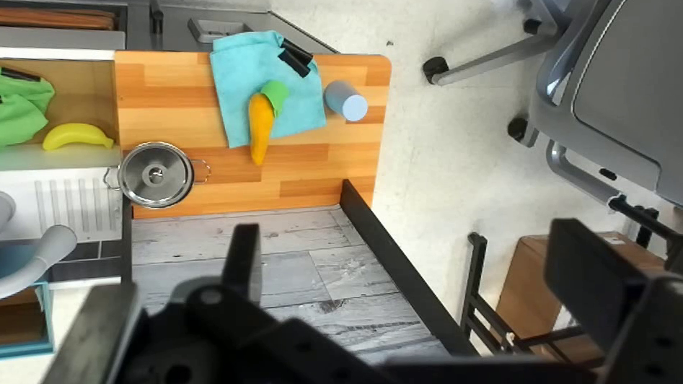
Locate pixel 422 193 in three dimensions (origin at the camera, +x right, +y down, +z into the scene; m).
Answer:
(0.229, 0.003, 1.527)

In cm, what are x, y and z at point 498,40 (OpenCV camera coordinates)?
(40.4, -39.2, 138.8)

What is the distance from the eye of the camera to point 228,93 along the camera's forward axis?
0.679 metres

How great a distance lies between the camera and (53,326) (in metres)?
0.636

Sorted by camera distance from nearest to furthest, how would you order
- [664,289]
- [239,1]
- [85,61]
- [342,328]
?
[664,289]
[342,328]
[85,61]
[239,1]

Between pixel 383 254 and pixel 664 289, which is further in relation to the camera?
pixel 383 254

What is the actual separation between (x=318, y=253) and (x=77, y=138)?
0.398m

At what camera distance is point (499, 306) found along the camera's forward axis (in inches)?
72.30

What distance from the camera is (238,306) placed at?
0.364 feet

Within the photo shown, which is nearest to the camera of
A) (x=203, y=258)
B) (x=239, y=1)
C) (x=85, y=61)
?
(x=203, y=258)

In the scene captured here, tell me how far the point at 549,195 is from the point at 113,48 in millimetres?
1396

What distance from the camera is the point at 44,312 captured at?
59.4 centimetres

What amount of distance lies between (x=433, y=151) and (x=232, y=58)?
2.965 feet

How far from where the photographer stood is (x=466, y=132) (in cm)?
148.0

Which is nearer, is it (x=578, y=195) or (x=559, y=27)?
(x=559, y=27)

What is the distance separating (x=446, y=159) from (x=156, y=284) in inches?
41.04

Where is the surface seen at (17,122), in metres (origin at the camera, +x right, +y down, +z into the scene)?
(-0.441, -0.095, 0.699)

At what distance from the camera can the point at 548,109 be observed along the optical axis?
1.030m

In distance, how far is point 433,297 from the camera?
22.87 inches

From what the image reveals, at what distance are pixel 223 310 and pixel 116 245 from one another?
0.712m

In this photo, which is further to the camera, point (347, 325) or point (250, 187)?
point (250, 187)

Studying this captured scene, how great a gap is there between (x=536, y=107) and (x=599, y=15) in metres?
0.194

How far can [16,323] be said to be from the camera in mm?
630
